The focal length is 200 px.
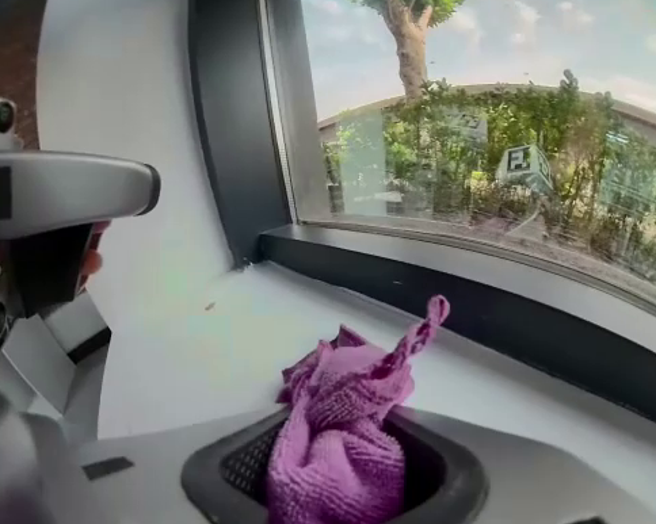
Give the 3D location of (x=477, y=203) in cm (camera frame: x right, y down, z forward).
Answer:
(15.0, -6.5, 18.0)

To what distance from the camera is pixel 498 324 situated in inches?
4.50

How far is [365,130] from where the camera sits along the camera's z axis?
25.0 cm

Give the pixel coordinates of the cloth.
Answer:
(343, 469)

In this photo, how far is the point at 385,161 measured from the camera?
245mm

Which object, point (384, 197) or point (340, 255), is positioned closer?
point (340, 255)

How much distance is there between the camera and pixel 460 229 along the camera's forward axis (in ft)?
0.65

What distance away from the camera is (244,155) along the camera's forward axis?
0.31m

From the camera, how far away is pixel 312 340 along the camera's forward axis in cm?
16.8

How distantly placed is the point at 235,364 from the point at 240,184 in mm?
276

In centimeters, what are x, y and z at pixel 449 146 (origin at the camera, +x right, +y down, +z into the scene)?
(12.1, -12.4, 18.4)

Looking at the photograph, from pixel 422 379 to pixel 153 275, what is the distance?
0.39 m

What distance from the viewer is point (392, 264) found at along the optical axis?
174 millimetres

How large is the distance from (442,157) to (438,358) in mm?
198

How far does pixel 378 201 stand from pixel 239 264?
25.6 centimetres

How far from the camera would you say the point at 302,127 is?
32.8 centimetres

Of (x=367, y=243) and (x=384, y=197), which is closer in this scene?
(x=367, y=243)
